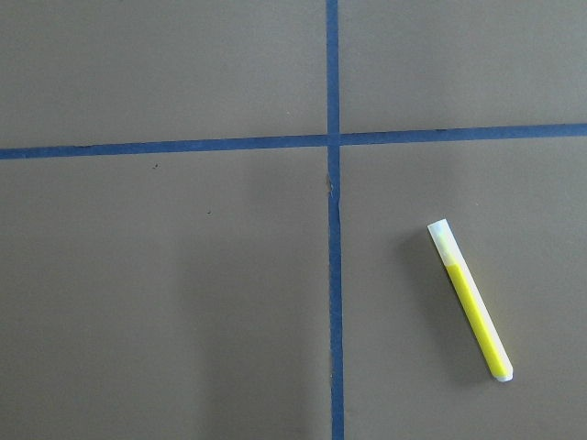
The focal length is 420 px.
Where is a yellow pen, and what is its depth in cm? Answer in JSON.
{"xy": [468, 292], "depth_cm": 33.1}
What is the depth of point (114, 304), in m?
0.375
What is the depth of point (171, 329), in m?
0.368
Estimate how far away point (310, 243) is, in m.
0.359
